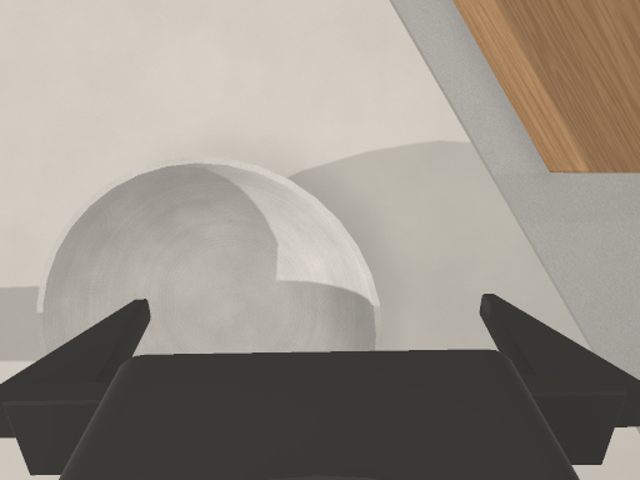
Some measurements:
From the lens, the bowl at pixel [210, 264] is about 27.2 cm away.
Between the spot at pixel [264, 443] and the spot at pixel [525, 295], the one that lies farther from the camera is the spot at pixel [525, 295].
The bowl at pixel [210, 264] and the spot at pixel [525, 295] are 17.9 cm apart.
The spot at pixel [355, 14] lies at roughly 25.2 cm from the camera.
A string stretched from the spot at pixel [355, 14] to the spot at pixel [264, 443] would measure 23.8 cm.
